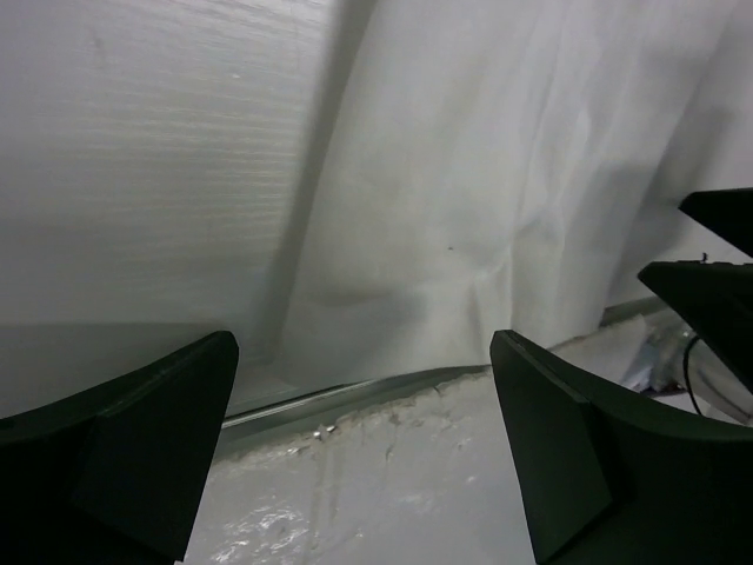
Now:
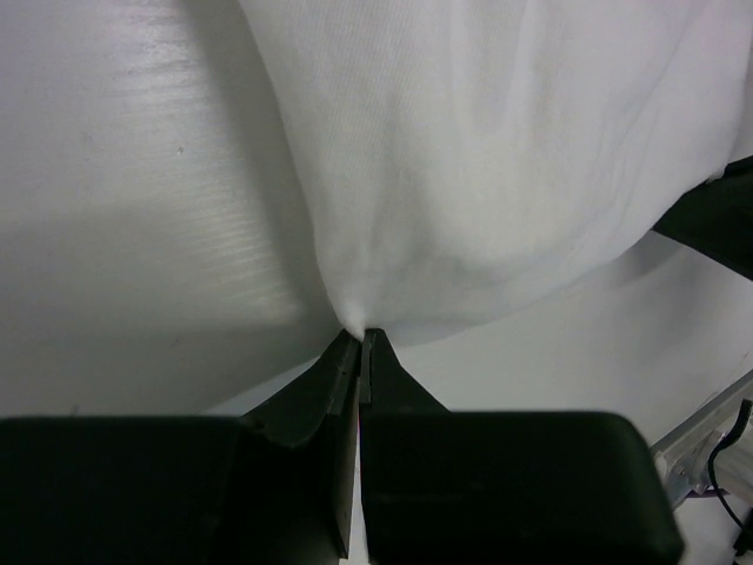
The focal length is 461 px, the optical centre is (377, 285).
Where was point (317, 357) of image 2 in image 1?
on the gripper
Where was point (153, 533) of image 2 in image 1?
on the gripper
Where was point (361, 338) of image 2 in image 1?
on the gripper
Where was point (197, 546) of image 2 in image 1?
on the gripper
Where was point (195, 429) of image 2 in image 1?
on the gripper
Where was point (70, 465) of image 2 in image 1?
on the gripper
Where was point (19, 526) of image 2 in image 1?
on the gripper
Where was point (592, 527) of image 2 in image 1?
on the gripper
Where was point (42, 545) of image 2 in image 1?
on the gripper
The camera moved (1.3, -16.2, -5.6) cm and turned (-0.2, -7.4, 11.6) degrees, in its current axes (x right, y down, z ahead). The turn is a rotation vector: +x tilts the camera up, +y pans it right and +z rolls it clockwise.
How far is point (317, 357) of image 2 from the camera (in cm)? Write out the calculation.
In image 1: it moves with the camera, so can't triangulate
Depth by eye ≈ 14.4 cm
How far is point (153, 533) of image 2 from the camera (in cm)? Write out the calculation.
In image 1: it moves with the camera, so can't triangulate
Depth by eye ≈ 2.9 cm
